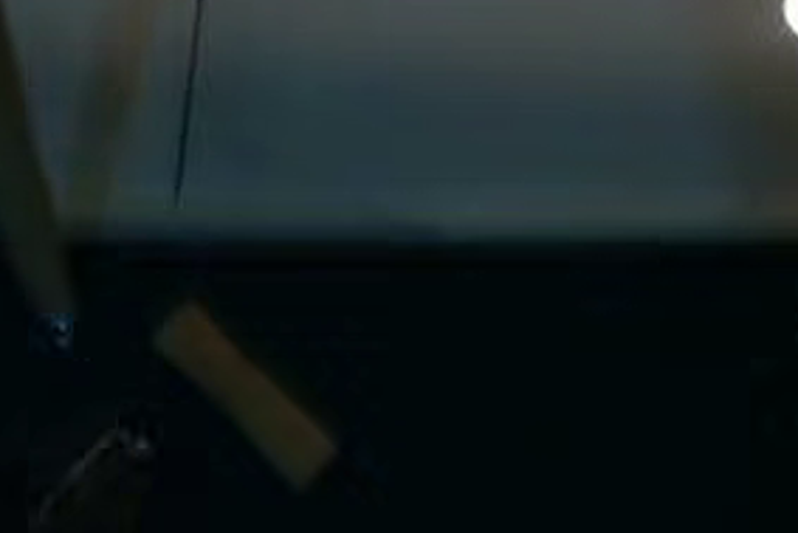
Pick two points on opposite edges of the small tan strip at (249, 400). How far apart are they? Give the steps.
Physical size ≈ 15.3 cm
Opposite edges: (167, 318), (323, 474)
Size in the image = √((323 − 167)² + (474 − 318)²) = 221 px
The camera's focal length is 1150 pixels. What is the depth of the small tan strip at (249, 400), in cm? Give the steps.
Depth = focal length × physical size / size in the image = 1150 × 15.3 / 221 = 79.6 cm
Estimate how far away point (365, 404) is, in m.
0.750
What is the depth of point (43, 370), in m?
0.770
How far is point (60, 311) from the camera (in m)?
0.764
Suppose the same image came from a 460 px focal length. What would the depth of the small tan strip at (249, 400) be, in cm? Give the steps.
Depth = focal length × physical size / size in the image = 460 × 15.3 / 221 = 31.8 cm
